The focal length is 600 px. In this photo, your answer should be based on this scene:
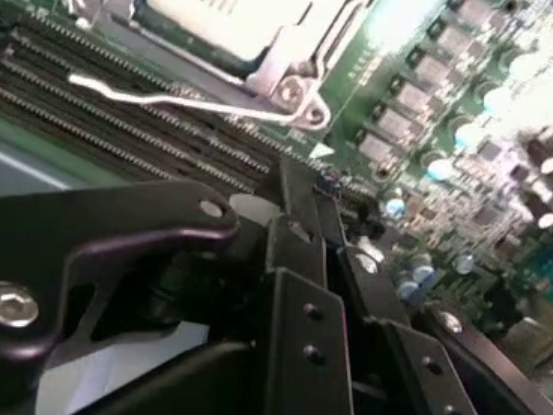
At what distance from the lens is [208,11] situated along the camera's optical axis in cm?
17.8

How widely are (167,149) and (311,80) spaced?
0.182 feet

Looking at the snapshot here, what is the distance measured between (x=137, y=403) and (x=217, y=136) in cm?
14.4

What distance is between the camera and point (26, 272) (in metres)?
0.07

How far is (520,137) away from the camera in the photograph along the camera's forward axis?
20.7 cm

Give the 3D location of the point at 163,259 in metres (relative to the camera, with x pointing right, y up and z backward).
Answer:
(-0.019, -0.009, -0.101)

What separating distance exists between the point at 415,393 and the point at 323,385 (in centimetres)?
1.8

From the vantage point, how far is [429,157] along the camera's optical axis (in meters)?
0.21

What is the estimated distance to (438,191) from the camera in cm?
21.7

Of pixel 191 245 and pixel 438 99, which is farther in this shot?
pixel 438 99

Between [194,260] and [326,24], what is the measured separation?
106 millimetres

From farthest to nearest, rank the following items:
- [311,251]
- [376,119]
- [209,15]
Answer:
[376,119] > [209,15] > [311,251]

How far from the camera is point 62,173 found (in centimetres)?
21.2

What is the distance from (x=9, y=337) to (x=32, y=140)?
15.6 centimetres

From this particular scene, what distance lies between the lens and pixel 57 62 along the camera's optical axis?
0.19 m

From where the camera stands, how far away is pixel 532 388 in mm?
107

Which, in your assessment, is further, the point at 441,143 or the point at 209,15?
the point at 441,143

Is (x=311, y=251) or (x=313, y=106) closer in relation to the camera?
(x=311, y=251)

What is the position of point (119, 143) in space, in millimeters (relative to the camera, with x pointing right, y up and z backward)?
(-55, 22, -207)

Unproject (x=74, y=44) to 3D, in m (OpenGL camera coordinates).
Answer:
(-0.065, 0.052, -0.190)

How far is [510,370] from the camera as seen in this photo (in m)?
0.11

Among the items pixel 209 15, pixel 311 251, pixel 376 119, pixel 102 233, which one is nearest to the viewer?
pixel 102 233
